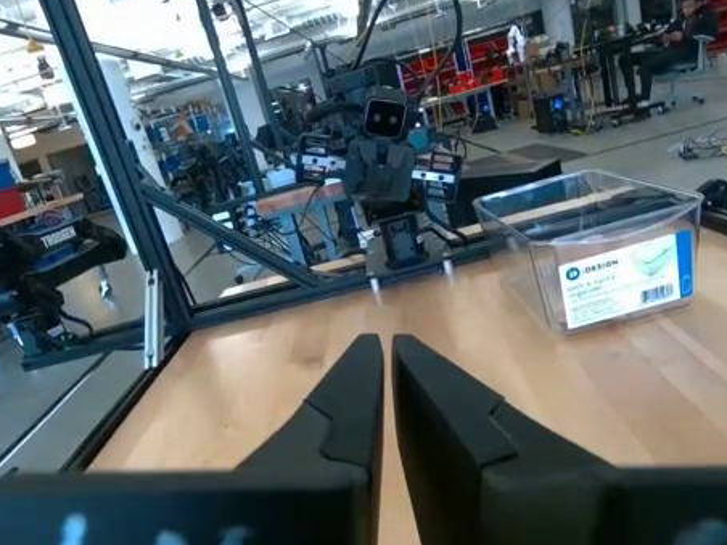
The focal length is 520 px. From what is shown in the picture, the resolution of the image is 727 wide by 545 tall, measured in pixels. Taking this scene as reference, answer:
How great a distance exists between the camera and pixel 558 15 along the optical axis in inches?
200.47

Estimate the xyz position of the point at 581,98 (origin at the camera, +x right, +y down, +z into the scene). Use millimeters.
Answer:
(2237, -1789, 5363)

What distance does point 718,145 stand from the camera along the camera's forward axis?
386.4 cm

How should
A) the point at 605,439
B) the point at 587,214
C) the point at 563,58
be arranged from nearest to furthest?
the point at 605,439, the point at 587,214, the point at 563,58

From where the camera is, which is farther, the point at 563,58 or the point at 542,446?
the point at 563,58

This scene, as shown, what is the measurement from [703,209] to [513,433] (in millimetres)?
720

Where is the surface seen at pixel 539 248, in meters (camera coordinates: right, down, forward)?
(0.152, -0.021, 0.454)

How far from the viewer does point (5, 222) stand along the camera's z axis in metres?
3.48

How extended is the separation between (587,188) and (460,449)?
674 millimetres

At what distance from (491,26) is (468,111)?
82.3 centimetres

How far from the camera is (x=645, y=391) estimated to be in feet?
1.26

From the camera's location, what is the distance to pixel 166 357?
2.307 ft

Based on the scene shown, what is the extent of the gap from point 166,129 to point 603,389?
5.13m

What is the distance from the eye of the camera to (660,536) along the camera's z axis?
3.6cm

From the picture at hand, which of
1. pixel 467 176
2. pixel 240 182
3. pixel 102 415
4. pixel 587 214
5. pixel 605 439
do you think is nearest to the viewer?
pixel 605 439

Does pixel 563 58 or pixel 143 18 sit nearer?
pixel 143 18

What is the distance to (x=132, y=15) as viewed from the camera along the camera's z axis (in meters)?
4.44

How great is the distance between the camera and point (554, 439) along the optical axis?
6.4 cm

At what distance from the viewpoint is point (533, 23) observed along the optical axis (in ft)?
16.70

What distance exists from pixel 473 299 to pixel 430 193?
0.14m

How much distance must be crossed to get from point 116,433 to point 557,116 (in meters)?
5.63

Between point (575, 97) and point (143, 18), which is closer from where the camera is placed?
point (143, 18)

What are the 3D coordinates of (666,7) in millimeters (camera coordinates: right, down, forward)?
(3008, -2637, 5170)
